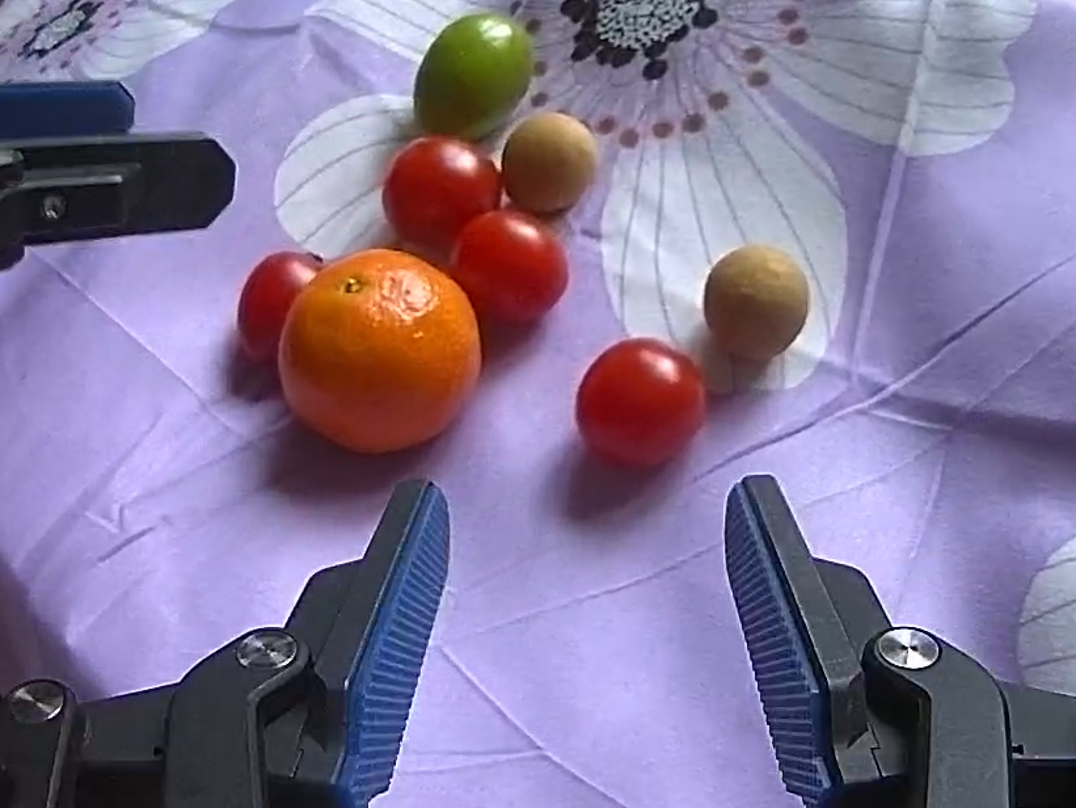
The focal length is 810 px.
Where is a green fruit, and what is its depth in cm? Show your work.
Position in the image: (472, 75)
Endpoints: (419, 65), (530, 86)
Size in the image = sqrt((530 - 419)**2 + (86 - 65)**2) = 113 px
True size ~ 3.4 cm
Distance = focal length * true size / size in the image = 810 * 3.4 / 113 = 24.4 cm
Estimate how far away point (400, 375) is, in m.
0.16
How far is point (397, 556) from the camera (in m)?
0.10
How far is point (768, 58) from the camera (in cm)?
22.9
